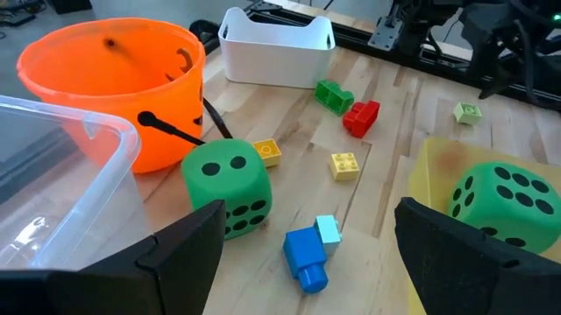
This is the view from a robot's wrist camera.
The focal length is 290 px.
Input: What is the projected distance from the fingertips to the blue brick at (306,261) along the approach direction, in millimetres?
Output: 129 millimetres
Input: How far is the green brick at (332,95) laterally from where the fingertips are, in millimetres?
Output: right by 71 millimetres
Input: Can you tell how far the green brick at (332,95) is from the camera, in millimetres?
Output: 475 millimetres
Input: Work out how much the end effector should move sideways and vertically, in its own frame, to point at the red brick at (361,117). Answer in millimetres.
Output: right by 108 millimetres / down by 31 millimetres
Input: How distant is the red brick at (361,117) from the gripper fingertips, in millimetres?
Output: 350 millimetres
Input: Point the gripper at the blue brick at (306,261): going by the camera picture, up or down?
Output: down
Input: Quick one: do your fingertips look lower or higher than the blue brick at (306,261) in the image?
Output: higher
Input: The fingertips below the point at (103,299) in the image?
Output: no
